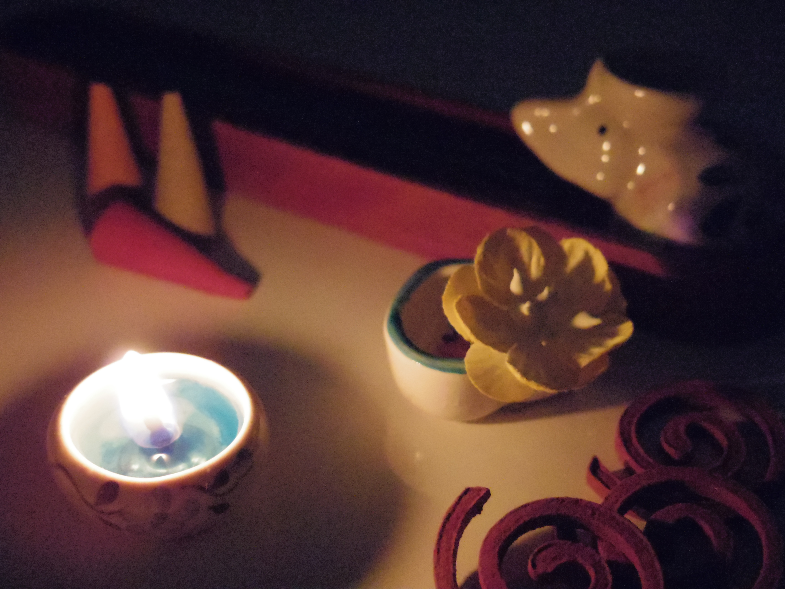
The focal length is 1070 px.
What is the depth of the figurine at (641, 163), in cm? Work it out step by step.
Opposite edges: (520, 101), (720, 236)
True size ≈ 4.5 cm
Apparent size = √((720 - 520)² + (236 - 101)²) = 241 px
Distance from the camera = focal length × true size / apparent size = 1070 × 4.5 / 241 = 20.0 cm
